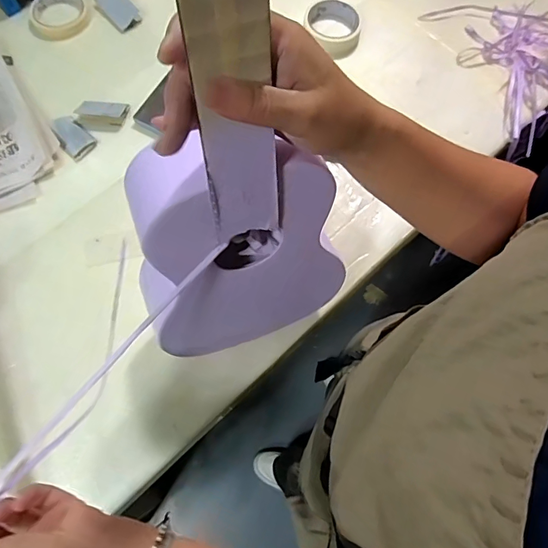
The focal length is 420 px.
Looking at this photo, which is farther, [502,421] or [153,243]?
[153,243]

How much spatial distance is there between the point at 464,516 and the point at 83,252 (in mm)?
519

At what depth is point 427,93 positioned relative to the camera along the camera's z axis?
2.070 feet

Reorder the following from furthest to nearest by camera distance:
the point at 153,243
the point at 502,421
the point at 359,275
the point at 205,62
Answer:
the point at 359,275, the point at 153,243, the point at 205,62, the point at 502,421

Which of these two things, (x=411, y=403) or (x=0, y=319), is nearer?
(x=411, y=403)

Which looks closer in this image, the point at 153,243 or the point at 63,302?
the point at 153,243

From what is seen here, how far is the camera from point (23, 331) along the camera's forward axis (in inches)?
20.06

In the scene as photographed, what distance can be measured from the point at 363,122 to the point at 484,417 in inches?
6.68

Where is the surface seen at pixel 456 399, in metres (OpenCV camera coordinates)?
(0.079, 0.055, 0.182)

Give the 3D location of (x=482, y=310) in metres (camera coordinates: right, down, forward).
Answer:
(0.100, 0.018, 0.201)

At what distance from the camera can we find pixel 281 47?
8.28 inches

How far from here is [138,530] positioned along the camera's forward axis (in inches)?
10.36

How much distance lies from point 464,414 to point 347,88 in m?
0.180

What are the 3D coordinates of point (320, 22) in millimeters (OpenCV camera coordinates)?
(75, -407, 678)

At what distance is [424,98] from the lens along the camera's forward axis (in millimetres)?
630

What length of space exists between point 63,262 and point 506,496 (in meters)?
0.538

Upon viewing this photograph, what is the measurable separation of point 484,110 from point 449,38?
0.480 ft

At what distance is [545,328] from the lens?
0.171 m

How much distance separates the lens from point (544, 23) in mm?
664

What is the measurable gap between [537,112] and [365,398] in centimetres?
57.6

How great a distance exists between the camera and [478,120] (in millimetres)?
620

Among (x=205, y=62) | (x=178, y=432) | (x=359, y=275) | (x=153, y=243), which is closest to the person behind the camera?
(x=205, y=62)

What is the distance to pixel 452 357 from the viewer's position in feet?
0.659
